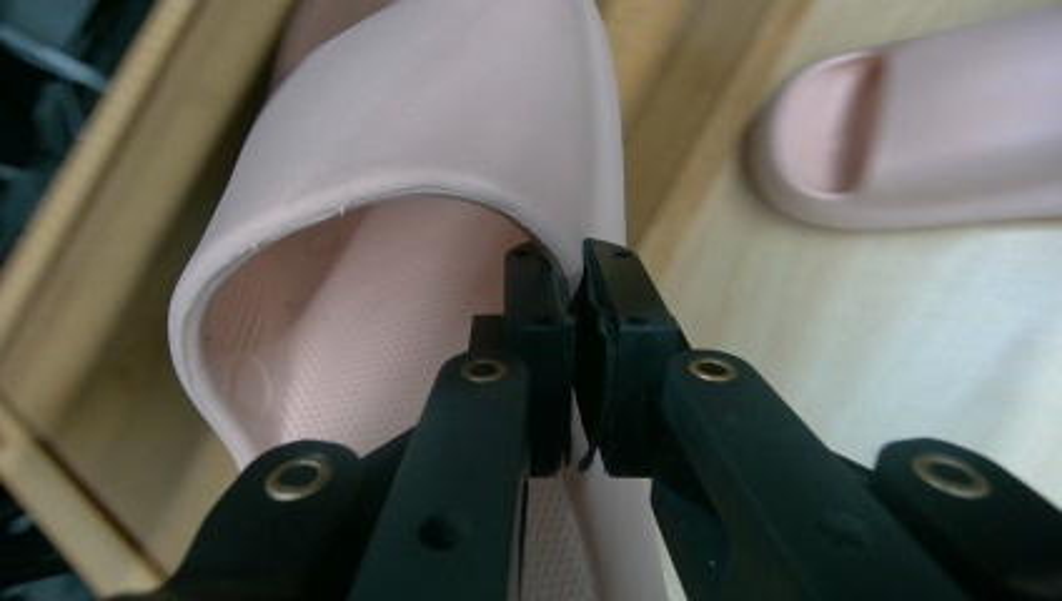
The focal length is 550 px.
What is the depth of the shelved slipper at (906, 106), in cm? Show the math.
True size ≈ 9.4 cm
Endpoints: (901, 43), (916, 225)
Size in the image = √((916 - 901)² + (225 - 43)²) = 183 px
Depth = focal length × true size / size in the image = 550 × 9.4 / 183 = 28.3 cm
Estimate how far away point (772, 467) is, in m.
0.060
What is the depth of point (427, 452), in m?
0.064
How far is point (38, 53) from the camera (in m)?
1.403
